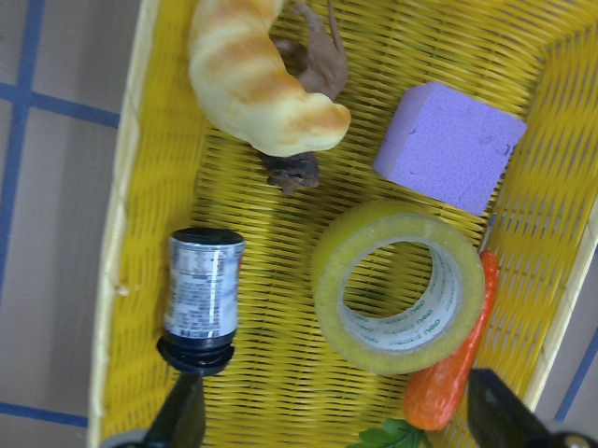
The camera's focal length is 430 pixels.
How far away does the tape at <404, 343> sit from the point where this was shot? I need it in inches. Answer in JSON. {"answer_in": 11.7}
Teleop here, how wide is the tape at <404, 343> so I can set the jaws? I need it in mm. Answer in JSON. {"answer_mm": 115}
